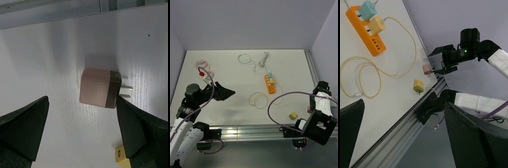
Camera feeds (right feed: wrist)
### Determine how far the end effector tips are from the teal plug @ [368, 8].
a) 15.2 inches
b) 23.8 inches
a

### Which way must you shift to be aligned with the yellow plug @ [377, 25]: left or right?
a) right
b) left
b

